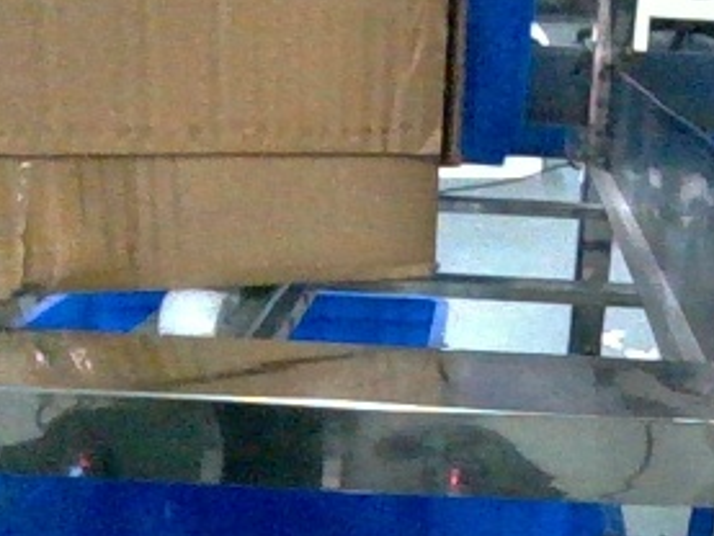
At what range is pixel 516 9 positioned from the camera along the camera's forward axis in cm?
74.9

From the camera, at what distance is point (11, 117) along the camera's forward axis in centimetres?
38.8

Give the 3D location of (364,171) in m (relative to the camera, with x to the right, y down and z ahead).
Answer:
(0.004, -0.038, 0.424)

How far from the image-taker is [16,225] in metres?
0.400

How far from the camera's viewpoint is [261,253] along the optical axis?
426 mm

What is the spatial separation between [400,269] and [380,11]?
0.105 metres

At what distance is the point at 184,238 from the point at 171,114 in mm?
47

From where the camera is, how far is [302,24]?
1.309 feet

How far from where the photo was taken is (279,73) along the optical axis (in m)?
0.402

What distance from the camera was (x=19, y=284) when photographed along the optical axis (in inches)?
16.00

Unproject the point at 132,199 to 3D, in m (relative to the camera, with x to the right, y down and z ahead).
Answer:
(-0.081, -0.025, 0.406)

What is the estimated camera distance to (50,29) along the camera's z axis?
15.03 inches

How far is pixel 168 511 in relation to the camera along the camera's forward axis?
0.944 metres

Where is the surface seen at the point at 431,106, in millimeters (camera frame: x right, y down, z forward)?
(30, -64, 421)
